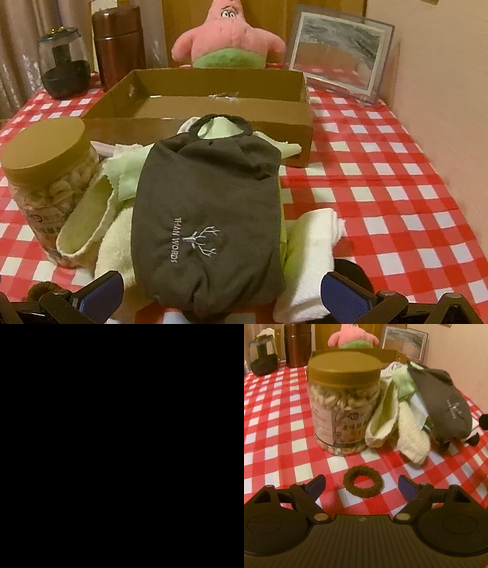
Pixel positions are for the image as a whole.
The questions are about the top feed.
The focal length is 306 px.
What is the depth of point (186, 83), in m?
0.565
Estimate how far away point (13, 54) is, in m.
1.447
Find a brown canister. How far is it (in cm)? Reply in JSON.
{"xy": [119, 41], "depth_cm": 55.2}
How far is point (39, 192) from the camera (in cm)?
24.1
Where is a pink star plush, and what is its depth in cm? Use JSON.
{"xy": [228, 34], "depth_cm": 54.2}
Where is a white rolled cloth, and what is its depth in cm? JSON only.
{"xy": [308, 266], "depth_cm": 23.8}
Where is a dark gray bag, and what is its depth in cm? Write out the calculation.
Pixel: (208, 221)
Endpoints: (131, 221), (281, 218)
Size in pixels = √((281 − 131)² + (221 − 218)²) = 150 px
Actual size ≈ 11.4 cm
Distance from the camera = focal length × actual size / size in pixels = 306 × 11.4 / 150 = 23.3 cm
